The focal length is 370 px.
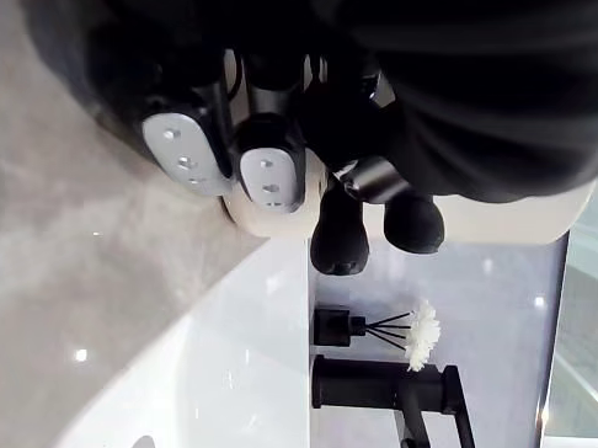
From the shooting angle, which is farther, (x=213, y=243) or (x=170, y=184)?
(x=213, y=243)

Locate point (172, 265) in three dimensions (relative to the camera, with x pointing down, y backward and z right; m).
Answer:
(0.015, -0.137, -0.045)

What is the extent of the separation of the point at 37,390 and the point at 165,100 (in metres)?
0.076

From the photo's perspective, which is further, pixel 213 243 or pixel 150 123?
pixel 213 243

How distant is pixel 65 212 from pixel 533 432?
670 mm

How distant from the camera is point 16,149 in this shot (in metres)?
0.066

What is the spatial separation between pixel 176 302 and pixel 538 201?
0.493 ft

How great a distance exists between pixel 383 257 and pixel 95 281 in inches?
17.14

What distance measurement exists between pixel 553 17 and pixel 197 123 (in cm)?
7.9

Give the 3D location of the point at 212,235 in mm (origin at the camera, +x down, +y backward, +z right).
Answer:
(6, -186, -42)

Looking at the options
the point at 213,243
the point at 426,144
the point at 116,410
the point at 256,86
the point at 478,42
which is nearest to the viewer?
the point at 478,42

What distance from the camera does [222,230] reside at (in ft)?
0.667

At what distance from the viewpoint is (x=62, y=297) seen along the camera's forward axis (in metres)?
0.092

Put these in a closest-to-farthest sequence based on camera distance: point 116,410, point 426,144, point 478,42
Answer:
point 478,42
point 426,144
point 116,410

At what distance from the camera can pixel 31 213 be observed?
73mm

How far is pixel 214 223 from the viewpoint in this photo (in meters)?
0.191

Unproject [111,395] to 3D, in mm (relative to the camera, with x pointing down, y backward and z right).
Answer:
(57, -129, -62)

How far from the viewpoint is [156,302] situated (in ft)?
0.395

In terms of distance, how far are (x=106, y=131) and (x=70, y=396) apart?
69 millimetres

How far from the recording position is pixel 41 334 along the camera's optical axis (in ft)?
0.309

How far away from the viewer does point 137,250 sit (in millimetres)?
112

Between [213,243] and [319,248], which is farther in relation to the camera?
[213,243]

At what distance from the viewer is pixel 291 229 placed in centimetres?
17.4
